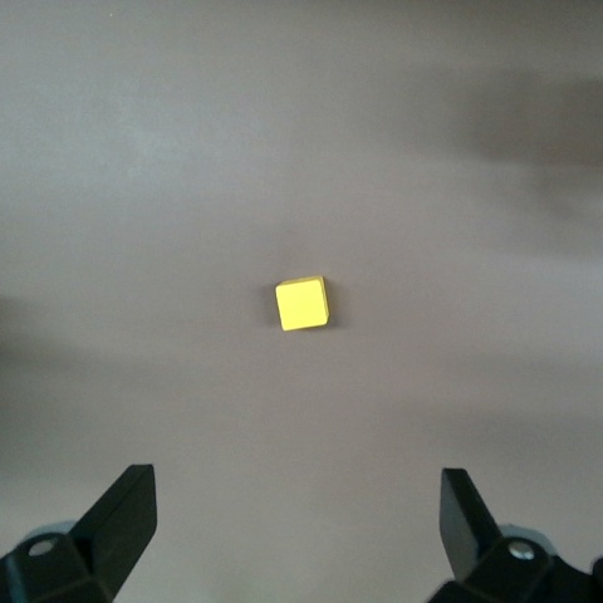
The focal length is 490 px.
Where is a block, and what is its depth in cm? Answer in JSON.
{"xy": [303, 303], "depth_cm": 52.6}
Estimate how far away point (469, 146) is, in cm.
54.2
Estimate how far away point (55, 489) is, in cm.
62.7
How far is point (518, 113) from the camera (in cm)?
53.4
